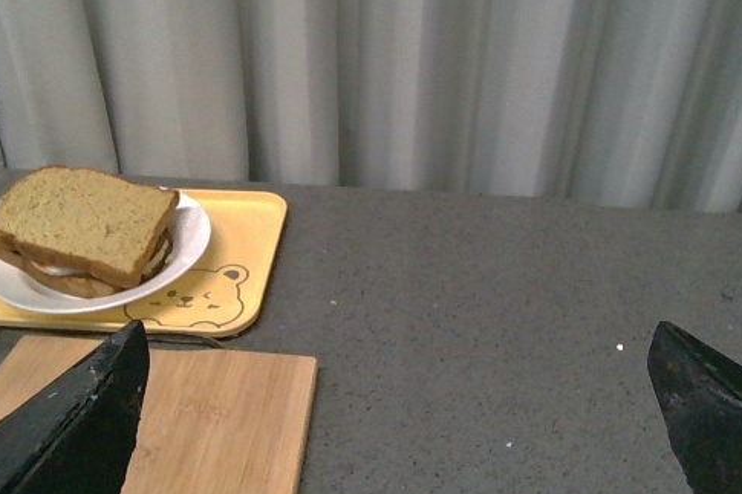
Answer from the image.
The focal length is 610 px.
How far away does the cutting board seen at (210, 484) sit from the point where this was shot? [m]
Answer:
0.366 metres
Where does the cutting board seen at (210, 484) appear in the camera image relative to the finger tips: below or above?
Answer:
below
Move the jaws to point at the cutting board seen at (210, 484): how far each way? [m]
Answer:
0.084 metres to the left and 0.262 metres down
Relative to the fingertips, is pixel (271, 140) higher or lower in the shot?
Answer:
higher
